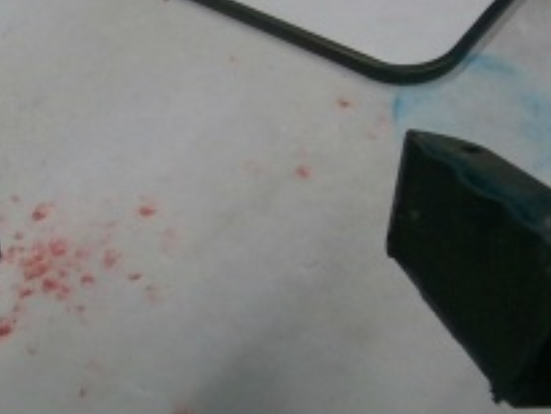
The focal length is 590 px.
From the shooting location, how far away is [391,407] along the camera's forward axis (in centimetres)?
13.5

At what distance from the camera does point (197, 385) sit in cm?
13.6

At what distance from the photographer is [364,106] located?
0.18 m

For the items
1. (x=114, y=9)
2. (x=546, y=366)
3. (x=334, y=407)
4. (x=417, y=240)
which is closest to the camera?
(x=546, y=366)

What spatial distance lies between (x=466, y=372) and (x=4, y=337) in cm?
11.2

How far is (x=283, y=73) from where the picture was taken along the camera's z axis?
194 millimetres

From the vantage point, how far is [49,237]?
159 mm

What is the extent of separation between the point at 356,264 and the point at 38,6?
0.531 ft

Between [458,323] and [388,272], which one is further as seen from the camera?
[388,272]

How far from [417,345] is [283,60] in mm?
101

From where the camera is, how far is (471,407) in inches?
5.32

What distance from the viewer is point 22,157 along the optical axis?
0.18 metres

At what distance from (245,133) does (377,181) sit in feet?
0.14

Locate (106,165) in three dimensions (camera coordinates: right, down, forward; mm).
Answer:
(-52, -13, 174)

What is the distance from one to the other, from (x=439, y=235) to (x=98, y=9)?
0.17 m

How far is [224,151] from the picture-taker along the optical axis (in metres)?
0.18

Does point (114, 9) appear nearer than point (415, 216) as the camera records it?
No

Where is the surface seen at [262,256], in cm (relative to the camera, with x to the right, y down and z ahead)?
(-0.4, 1.3, 15.6)

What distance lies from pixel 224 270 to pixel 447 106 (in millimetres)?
84

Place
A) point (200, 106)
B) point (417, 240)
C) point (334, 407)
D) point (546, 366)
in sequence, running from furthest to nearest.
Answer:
point (200, 106) > point (334, 407) > point (417, 240) > point (546, 366)

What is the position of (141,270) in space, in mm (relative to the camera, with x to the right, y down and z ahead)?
(-36, 17, 154)

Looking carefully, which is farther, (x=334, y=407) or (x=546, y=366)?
(x=334, y=407)

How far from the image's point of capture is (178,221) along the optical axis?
0.533ft
